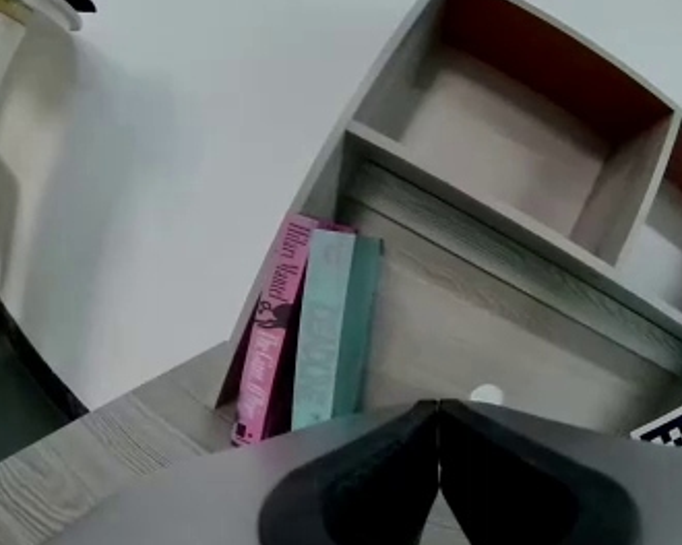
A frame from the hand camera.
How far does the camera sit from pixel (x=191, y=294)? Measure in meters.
0.490
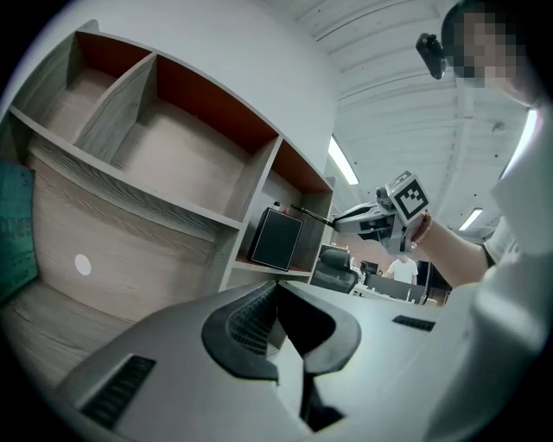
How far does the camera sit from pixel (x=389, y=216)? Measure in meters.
0.192
